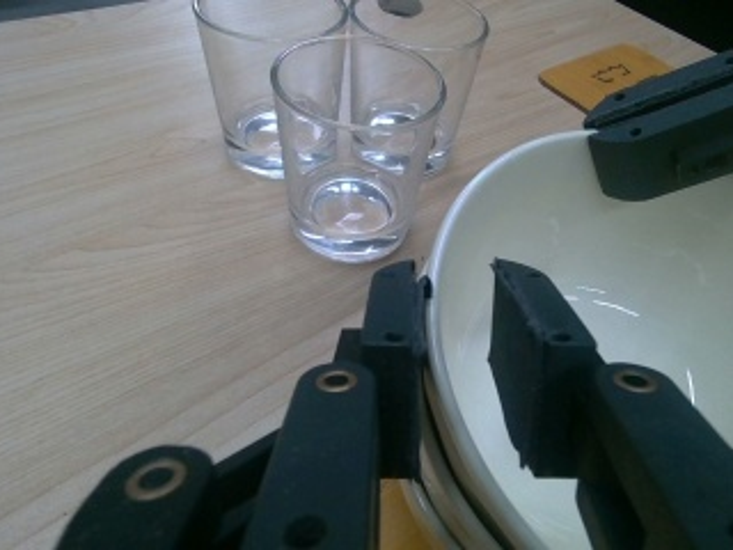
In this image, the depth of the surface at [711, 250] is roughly 152 millimeters.
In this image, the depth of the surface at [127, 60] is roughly 354 millimeters.
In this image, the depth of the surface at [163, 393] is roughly 205 millimeters.
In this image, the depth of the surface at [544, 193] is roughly 138 millimeters.
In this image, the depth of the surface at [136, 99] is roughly 327 millimeters.
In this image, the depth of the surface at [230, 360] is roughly 216 millimeters.
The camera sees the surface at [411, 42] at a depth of 286 millimeters.
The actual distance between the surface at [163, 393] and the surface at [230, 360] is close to 28 millimeters.
